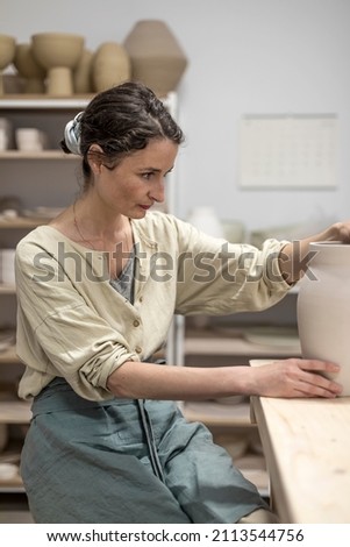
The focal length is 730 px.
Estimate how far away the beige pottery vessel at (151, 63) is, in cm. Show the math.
Opposite edges: (160, 20), (160, 97)
Actual size ≈ 31.5 cm
Apparent size = 97 - 20 = 77 px
Distance from the camera = focal length · actual size / apparent size = 730 · 31.5 / 77 = 298.6 cm
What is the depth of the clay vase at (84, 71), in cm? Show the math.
Opposite edges: (84, 48), (82, 94)
Actual size ≈ 19.1 cm
Apparent size = √((84 - 82)² + (94 - 48)²) = 46 px
Distance from the camera = focal length · actual size / apparent size = 730 · 19.1 / 46 = 303.1 cm
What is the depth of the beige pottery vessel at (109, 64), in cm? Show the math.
Opposite edges: (106, 42), (106, 89)
Actual size ≈ 19.1 cm
Apparent size = 89 - 42 = 47 px
Distance from the camera = focal length · actual size / apparent size = 730 · 19.1 / 47 = 296.7 cm
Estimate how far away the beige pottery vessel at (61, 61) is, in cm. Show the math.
Opposite edges: (57, 32), (57, 96)
Actual size ≈ 25.5 cm
Apparent size = 96 - 32 = 64 px
Distance from the camera = focal length · actual size / apparent size = 730 · 25.5 / 64 = 290.9 cm
